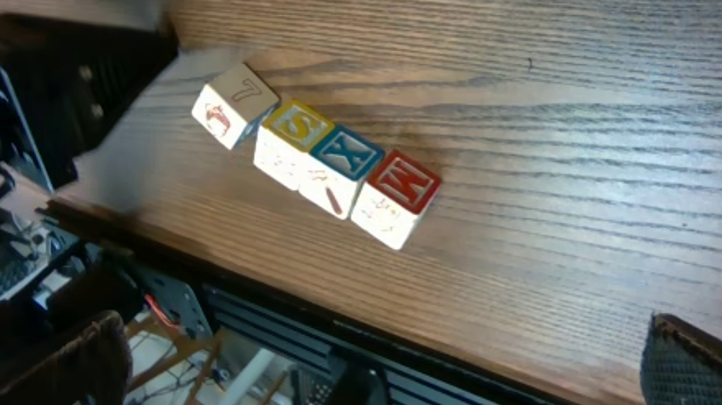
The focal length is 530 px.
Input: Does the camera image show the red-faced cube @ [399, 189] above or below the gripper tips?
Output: above
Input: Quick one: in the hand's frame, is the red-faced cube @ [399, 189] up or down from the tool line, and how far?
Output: down by 0.053 m
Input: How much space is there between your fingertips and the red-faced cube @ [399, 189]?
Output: roughly 0.160 m
